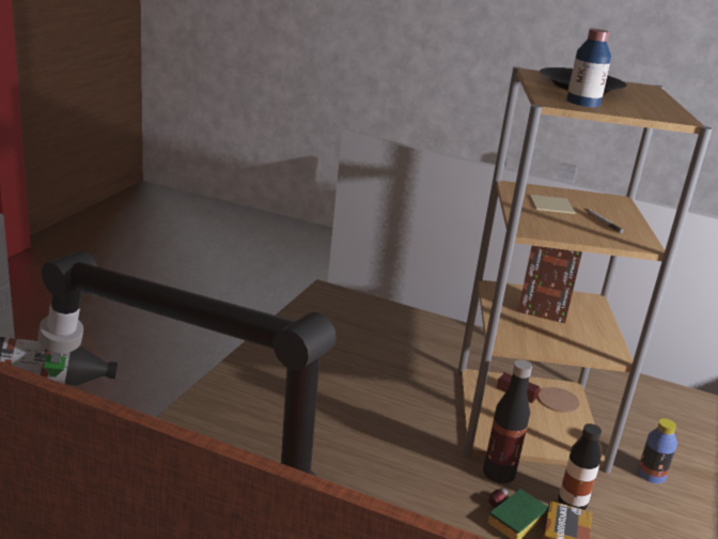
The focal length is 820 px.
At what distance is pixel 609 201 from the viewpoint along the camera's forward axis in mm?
1532

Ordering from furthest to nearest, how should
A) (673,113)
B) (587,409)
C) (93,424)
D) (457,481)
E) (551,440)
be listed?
(587,409), (551,440), (457,481), (673,113), (93,424)

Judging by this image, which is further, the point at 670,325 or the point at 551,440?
the point at 670,325

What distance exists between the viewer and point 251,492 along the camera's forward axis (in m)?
0.960

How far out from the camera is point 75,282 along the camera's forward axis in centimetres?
133.3

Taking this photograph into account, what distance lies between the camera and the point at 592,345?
147.0 centimetres

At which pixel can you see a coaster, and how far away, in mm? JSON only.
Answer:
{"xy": [559, 400], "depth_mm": 1683}

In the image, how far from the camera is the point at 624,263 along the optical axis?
1.865m

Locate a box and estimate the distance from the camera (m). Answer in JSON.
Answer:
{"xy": [549, 282], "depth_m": 1.513}

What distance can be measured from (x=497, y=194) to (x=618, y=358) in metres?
0.386

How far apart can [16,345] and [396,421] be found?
0.700 m

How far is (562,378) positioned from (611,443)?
320 mm

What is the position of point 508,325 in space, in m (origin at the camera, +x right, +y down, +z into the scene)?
(0.275, 0.103, 1.507)

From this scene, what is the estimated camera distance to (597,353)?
1.448m

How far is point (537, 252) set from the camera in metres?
1.498

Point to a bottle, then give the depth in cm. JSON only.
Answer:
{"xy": [509, 428], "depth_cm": 140.3}

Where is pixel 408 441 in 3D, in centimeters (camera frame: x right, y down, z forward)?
(9.3, 32.2, 153.8)

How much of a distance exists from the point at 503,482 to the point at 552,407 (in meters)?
0.263

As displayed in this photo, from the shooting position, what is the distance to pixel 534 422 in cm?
161.0

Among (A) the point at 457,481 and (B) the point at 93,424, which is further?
(A) the point at 457,481
